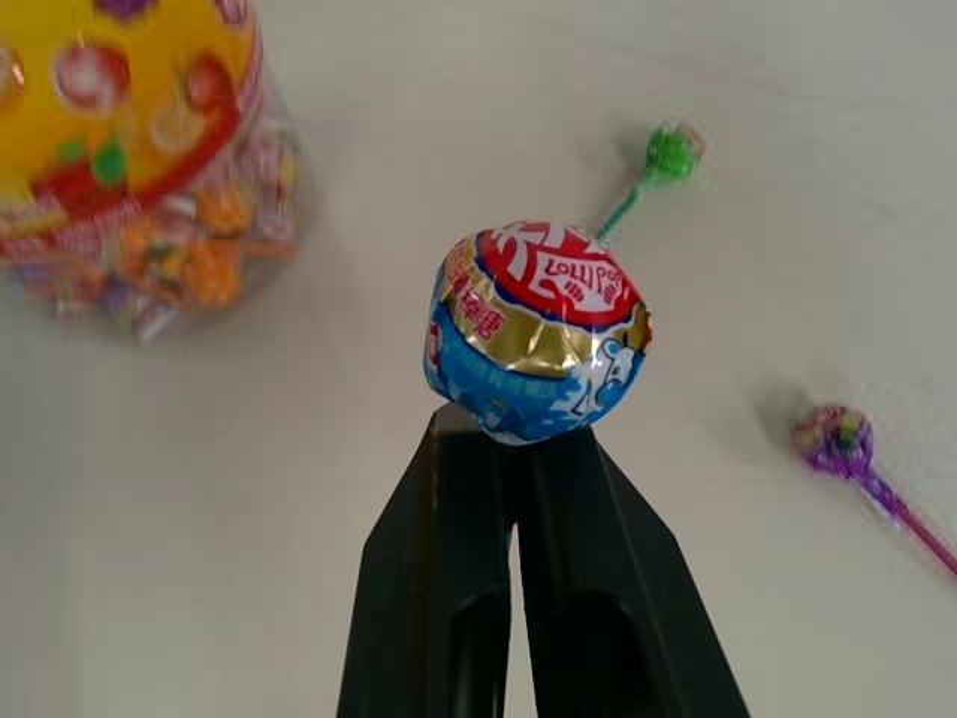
the blue lollipop at column 539, row 331 width estimate	29 millimetres
farther object (the purple lollipop at column 833, row 440 | the blue lollipop at column 539, row 331)	the purple lollipop
